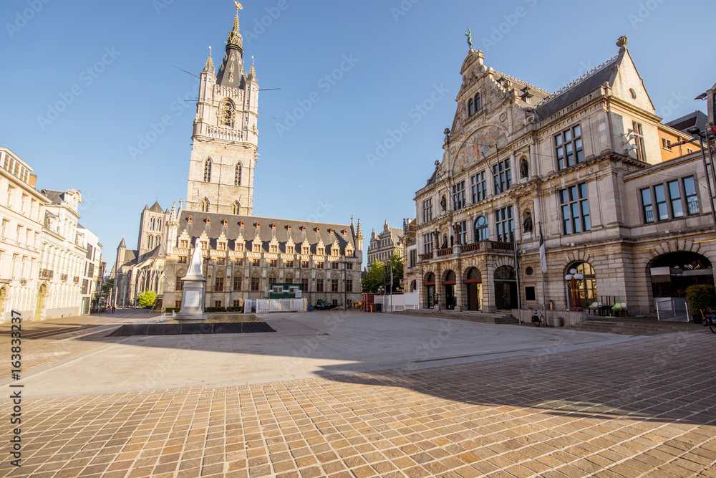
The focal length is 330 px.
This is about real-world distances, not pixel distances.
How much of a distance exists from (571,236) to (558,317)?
8712 millimetres

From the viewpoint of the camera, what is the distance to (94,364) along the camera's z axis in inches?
340

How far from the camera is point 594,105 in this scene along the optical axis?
24438 millimetres

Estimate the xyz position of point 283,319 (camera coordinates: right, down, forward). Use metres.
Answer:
(-6.49, 7.01, 28.19)

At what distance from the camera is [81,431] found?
421 cm

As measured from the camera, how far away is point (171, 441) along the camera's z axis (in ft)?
12.7

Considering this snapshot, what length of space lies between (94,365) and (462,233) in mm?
35075

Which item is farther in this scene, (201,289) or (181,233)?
(181,233)

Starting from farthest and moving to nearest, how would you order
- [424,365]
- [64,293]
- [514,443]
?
1. [64,293]
2. [424,365]
3. [514,443]

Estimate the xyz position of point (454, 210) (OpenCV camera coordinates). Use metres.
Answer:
(11.58, -3.44, 39.09)

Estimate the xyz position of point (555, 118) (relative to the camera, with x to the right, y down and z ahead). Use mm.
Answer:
(16656, -10120, 27359)

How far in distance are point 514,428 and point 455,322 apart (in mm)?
22046

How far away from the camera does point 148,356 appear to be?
9844mm

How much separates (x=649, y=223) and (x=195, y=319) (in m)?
32.4

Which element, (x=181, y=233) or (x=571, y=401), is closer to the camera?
(x=571, y=401)

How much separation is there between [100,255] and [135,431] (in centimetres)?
7381

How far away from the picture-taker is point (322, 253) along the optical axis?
226 ft

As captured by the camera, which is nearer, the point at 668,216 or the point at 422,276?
the point at 668,216

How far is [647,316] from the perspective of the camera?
821 inches

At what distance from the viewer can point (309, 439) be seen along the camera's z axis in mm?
3928

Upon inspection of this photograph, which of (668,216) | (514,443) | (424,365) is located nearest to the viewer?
(514,443)

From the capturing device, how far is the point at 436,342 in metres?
12.6

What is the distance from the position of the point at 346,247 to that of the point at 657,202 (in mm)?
54753
